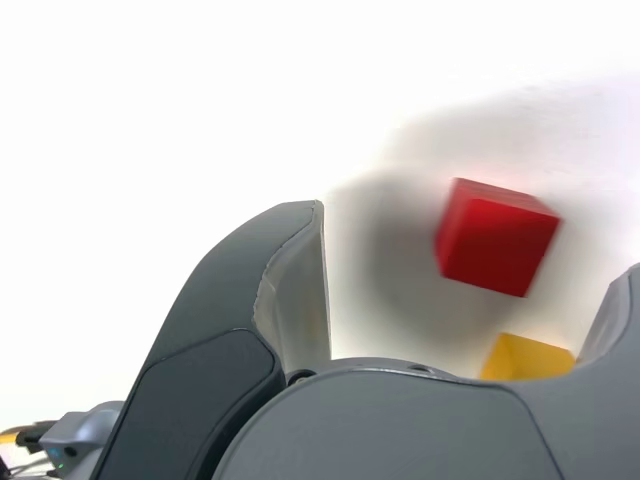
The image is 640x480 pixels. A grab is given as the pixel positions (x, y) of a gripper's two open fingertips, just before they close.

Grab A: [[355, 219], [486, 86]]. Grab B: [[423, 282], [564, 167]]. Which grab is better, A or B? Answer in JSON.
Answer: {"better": "B", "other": "misses"}

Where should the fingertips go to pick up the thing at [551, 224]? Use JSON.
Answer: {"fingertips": [[411, 190], [559, 255]]}

